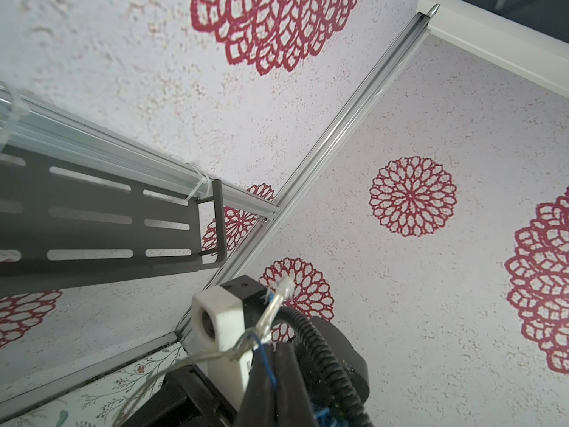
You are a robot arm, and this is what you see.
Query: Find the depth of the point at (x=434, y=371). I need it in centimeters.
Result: 51.6 centimeters
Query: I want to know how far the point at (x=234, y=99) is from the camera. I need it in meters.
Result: 0.344 meters
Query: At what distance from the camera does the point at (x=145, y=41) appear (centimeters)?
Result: 22.7 centimeters
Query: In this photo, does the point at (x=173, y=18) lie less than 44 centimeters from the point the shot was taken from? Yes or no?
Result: yes
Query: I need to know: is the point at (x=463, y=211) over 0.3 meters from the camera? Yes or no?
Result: yes
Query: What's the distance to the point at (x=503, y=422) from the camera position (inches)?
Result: 18.6 inches
